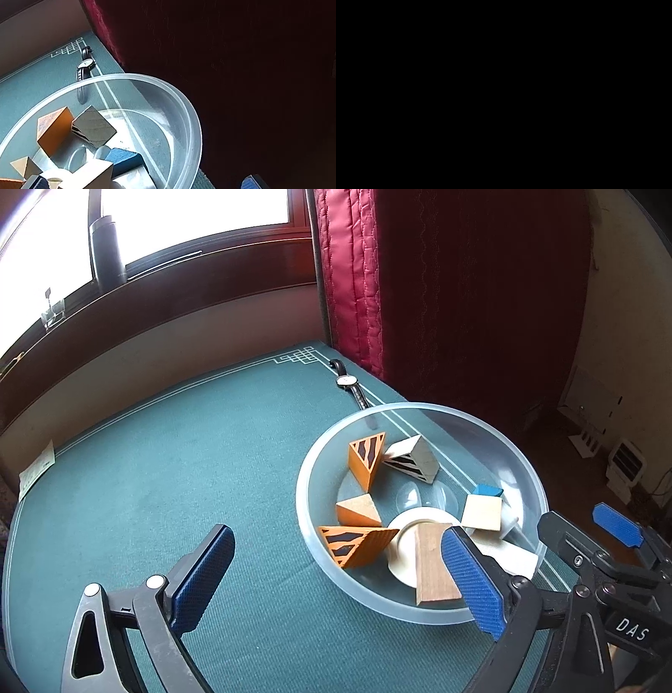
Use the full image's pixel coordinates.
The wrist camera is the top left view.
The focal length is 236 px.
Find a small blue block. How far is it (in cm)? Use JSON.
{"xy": [124, 159], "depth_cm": 18.6}
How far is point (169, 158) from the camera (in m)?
0.211
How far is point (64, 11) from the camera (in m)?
0.543
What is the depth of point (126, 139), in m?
0.246
